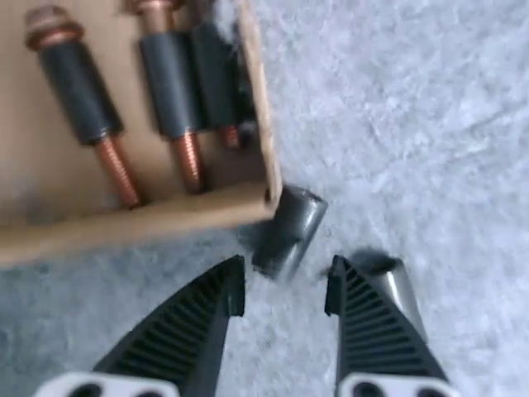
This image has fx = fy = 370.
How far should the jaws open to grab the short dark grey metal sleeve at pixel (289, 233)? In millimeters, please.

17 millimeters

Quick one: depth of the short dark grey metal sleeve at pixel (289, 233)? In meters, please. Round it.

0.14 meters

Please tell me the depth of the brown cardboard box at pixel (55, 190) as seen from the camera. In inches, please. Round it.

6 inches

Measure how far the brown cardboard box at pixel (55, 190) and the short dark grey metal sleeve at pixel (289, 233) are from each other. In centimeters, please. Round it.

10 centimeters

